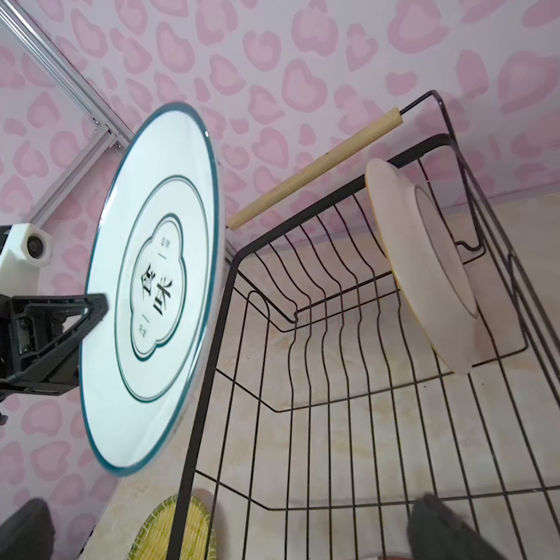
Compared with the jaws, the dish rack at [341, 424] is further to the right in the image.
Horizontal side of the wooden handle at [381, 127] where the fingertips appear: left
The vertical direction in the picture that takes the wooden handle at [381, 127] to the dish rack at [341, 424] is down.
